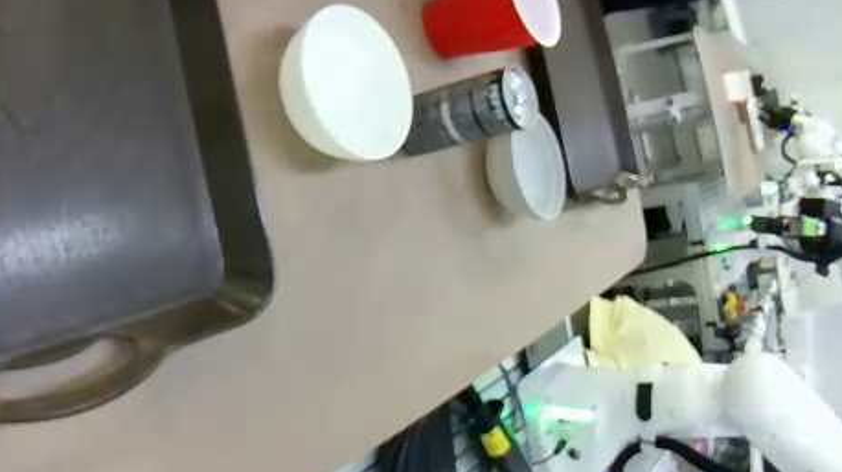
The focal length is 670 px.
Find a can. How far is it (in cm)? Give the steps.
Pixel: (488, 105)
Edge pixels: (458, 83), (475, 140)
Span in the image = √((475 − 458)² + (140 − 83)²) = 59 px
Physical span ≈ 4.6 cm
Distance from the camera = focal length × physical span / span in the image = 670 × 4.6 / 59 = 52.2 cm
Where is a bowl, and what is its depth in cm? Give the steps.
Pixel: (346, 87)
Edge pixels: (327, 6), (361, 160)
Span in the image = √((361 − 327)² + (160 − 6)²) = 158 px
Physical span ≈ 10.9 cm
Distance from the camera = focal length × physical span / span in the image = 670 × 10.9 / 158 = 46.2 cm
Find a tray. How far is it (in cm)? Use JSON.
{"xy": [15, 179], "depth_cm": 31.5}
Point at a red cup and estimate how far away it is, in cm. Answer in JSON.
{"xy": [504, 8], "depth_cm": 52.4}
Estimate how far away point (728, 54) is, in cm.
237.6
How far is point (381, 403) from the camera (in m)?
0.515
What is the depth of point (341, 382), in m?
0.486
